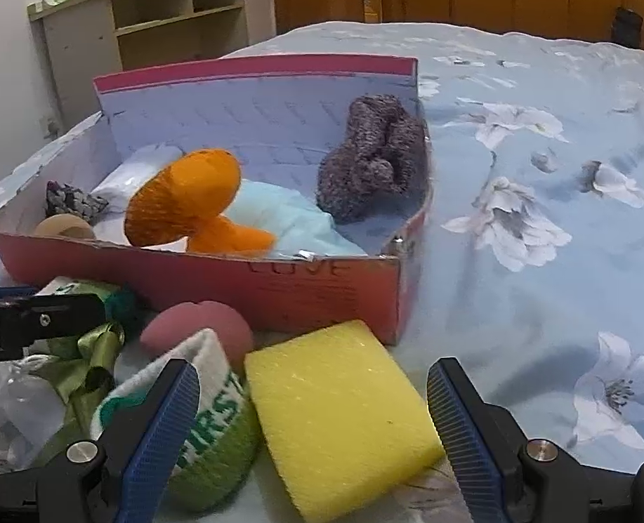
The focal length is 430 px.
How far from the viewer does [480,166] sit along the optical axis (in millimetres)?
308

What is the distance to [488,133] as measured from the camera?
34.6 centimetres

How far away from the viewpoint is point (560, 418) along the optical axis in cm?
14.6

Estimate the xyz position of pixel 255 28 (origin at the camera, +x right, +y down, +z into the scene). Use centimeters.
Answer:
(-50.2, -178.7, 295.5)

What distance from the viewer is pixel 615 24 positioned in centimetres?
202.4

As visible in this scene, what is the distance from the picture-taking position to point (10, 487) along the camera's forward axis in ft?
0.197

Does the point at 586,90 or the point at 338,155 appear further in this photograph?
the point at 586,90

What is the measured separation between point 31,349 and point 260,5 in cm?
347.0

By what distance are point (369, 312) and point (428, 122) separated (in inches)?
9.99

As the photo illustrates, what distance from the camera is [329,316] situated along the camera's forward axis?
0.192 m

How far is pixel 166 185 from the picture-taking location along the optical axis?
0.177m

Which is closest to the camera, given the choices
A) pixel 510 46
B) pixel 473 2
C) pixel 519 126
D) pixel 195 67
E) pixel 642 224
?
pixel 642 224

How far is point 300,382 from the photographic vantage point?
0.500 feet

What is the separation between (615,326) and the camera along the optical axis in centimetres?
18.2

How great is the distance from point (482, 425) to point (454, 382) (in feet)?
0.055

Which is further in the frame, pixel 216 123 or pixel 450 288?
pixel 216 123

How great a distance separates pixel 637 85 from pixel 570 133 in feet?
1.601

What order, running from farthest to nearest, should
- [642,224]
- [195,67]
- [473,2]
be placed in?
1. [473,2]
2. [195,67]
3. [642,224]

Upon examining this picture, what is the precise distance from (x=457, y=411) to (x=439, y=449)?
54mm

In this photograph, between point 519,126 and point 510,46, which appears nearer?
point 519,126

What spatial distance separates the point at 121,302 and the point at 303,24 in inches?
138.22

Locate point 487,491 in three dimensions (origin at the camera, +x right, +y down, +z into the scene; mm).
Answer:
(32, 44, 70)

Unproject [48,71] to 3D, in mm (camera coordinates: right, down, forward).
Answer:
(-1056, -728, 1309)
